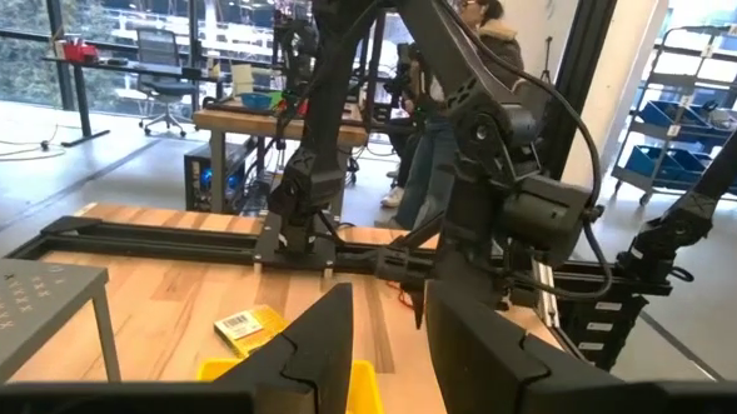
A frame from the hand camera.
In the wrist camera view, aligning the jaws with the yellow basket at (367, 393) takes a move of 0 centimeters left and 20 centimeters down.
Moving straight along its axis, the tool tip reaches the level of the yellow basket after 19 centimeters.
